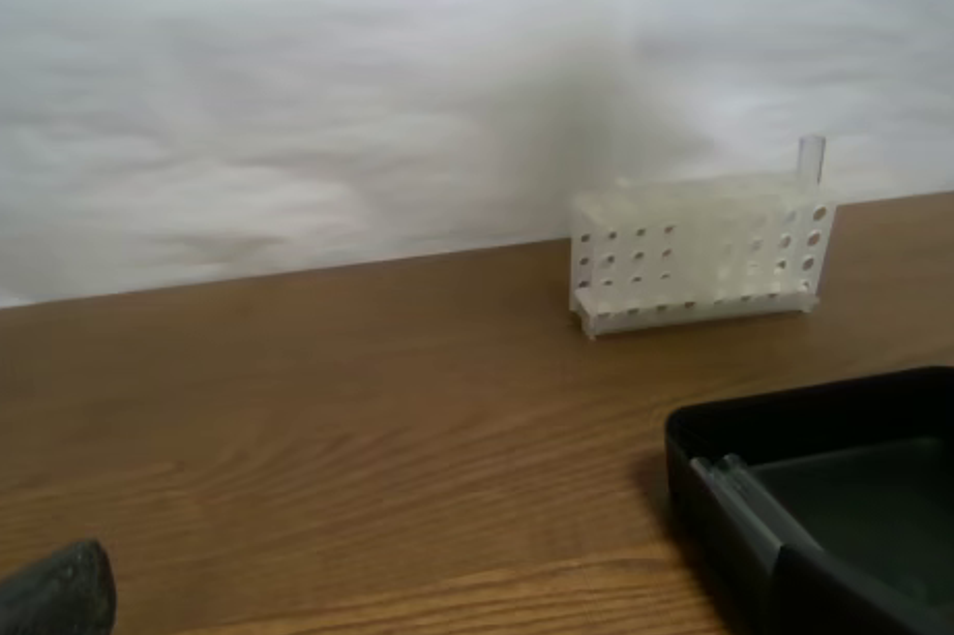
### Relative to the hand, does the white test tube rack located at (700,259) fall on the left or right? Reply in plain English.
Right, that's it.

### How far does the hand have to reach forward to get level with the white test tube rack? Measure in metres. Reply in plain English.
0.388 m more.

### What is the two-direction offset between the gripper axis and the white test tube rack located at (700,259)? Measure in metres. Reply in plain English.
The gripper should go 0.178 m right and 0.088 m down.

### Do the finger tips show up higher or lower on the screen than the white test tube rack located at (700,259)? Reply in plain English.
The finger tips are lower in the image.

